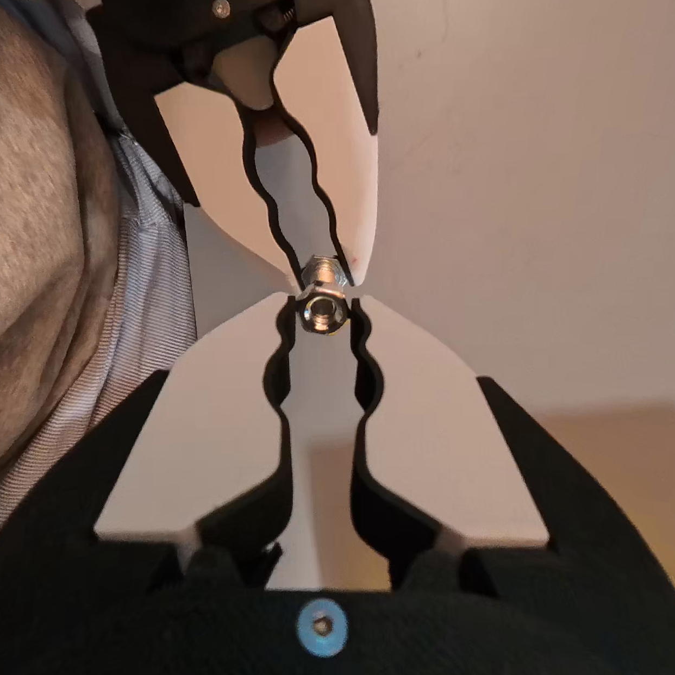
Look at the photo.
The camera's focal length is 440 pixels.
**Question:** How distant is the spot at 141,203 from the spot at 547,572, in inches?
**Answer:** About 14.2 in apart.

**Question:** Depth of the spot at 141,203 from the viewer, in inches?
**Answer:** Somewhere near 13.4 in.

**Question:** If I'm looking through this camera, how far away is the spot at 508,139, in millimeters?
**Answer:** 273 mm from the camera.

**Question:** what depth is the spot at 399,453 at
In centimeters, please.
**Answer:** Roughly 7.9 cm.

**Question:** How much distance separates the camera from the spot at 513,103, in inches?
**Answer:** 10.6 in or so.

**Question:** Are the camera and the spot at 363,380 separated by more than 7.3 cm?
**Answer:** yes

